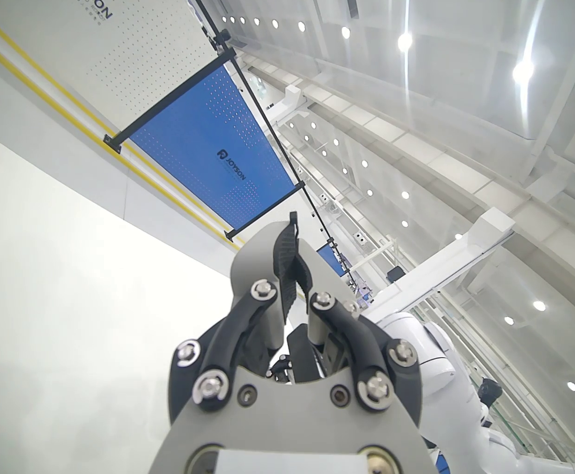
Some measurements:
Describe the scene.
The view looks up past a grey and black robot gripper in a large, bright indoor hall. Blue and white panels with black edges are on the left, and white robotic equipment stands on the right. Rows of lights shine from the high ceiling.
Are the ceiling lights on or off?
The ceiling lights are on.
In three-dimensional space, how far apart are the high ceiling @ [455, 133] and point [283, 73] in centimetres?
500
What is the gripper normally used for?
It is used for grasping and holding objects.
Checking: how far is point [346, 104] from my camera right now in centimetres?
493
